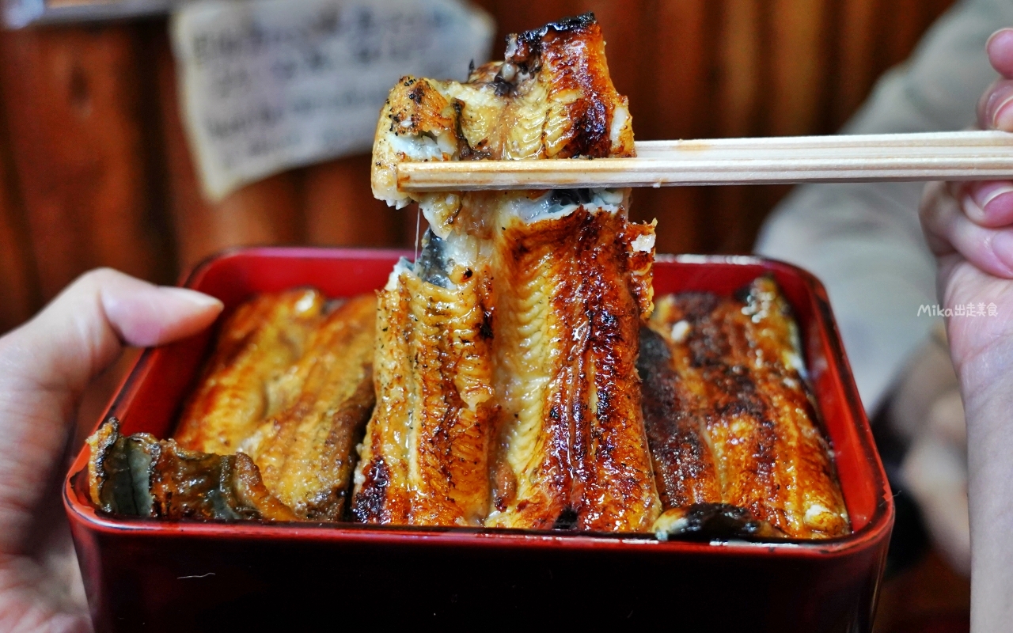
distance from camera to the red box rim? Roughly is fine. Answer: 220 mm.
Need depth of the point at x=995, y=442 from the camera. Roughly is fine. Answer: Roughly 260 mm from the viewpoint.
Estimate depth: the grilled eel fillet near x=512, y=306. Roughly is fine. Answer: It's roughly 258 mm from the lens.
Camera-to-point at x=518, y=207 range? Roughly is fine. Answer: 252 mm.
